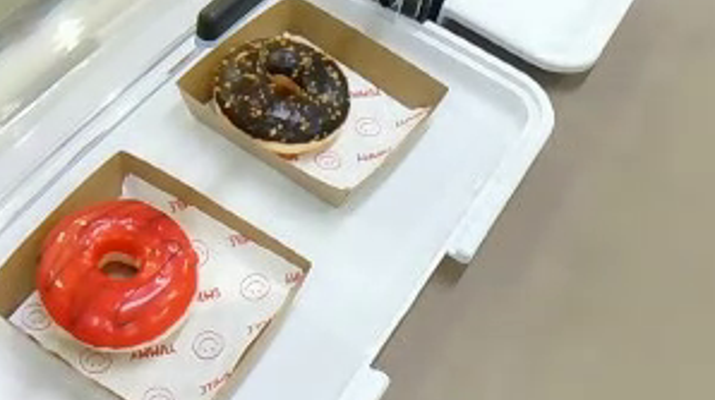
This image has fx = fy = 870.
Operator: Left or right: which way does the dark sprinkled donut @ (x=281, y=92) travel to reach the boxed donut @ (x=392, y=99) in this shot?
Options: right | left
Robot: right
Operator: Would the robot find the dark sprinkled donut @ (x=281, y=92) too wide for its fingers, which open to 20 centimeters?
Options: Yes | No
Robot: No
